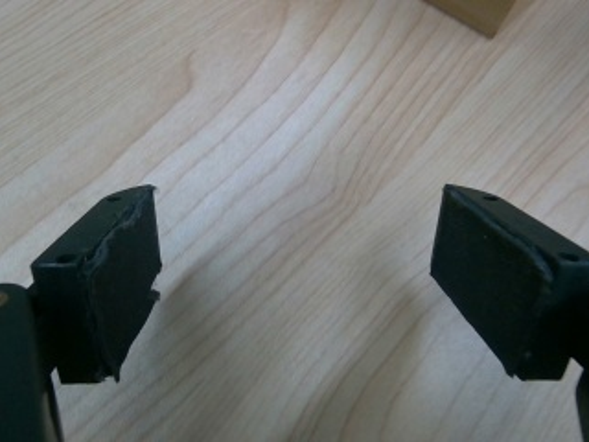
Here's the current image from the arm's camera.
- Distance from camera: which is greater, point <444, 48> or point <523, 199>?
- point <444, 48>
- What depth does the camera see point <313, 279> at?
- 11.2cm
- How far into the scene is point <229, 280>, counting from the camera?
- 11.0cm
